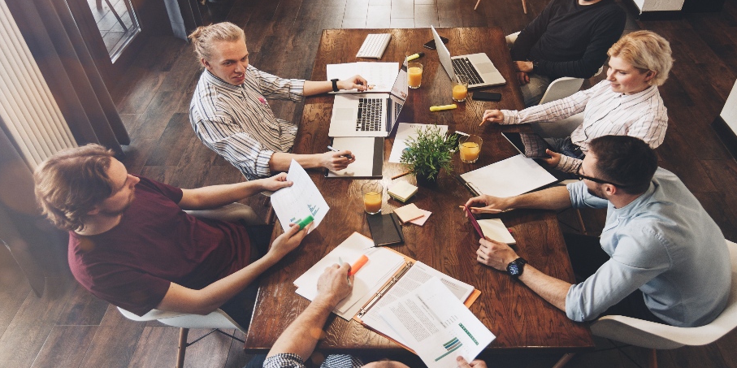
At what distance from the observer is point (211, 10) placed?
550cm

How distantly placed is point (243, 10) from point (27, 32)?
2814 mm

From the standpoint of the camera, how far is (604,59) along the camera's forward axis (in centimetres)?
285

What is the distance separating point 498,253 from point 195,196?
4.20ft

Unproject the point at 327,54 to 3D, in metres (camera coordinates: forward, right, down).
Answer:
(2.95, -0.24, -0.76)

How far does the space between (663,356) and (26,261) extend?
10.6 feet

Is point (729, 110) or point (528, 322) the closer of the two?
point (528, 322)

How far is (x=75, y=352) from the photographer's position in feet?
8.12

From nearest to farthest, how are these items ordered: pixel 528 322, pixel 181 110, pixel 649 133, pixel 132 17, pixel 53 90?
pixel 528 322 → pixel 649 133 → pixel 53 90 → pixel 181 110 → pixel 132 17

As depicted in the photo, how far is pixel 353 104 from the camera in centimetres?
254

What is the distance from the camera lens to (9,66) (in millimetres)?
2678

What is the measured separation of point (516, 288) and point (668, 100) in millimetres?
2990

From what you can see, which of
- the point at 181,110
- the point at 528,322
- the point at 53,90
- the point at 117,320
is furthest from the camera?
the point at 181,110

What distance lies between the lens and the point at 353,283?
174 centimetres

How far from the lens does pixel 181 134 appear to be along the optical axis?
149 inches

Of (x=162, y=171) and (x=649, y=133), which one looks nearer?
(x=649, y=133)

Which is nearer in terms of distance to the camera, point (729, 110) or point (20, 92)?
point (20, 92)

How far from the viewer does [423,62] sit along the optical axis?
283 cm

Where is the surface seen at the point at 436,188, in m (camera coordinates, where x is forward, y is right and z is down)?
(2.08, 0.29, 0.02)

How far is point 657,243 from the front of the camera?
156cm

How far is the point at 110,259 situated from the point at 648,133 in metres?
2.17

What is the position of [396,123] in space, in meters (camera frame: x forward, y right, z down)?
(2.41, 0.13, -0.29)

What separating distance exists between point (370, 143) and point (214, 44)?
31.6 inches
